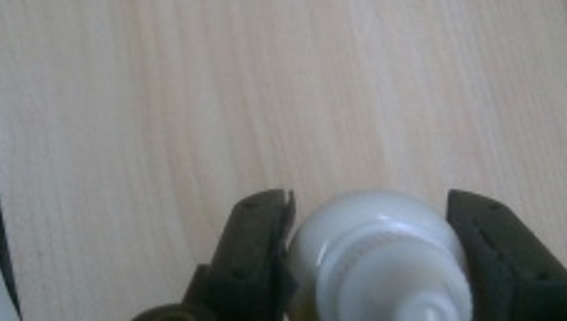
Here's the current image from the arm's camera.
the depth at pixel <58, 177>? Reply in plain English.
The image puts pixel <58, 177> at a depth of 161 mm.

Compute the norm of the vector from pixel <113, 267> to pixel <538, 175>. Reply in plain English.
The distance of pixel <113, 267> from pixel <538, 175> is about 129 mm.

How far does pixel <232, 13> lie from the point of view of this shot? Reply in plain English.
The depth of pixel <232, 13> is 167 mm.

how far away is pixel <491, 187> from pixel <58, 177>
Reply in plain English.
As the crow flies, pixel <58, 177> to pixel <491, 187> is 128 mm.

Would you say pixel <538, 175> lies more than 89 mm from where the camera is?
Yes.

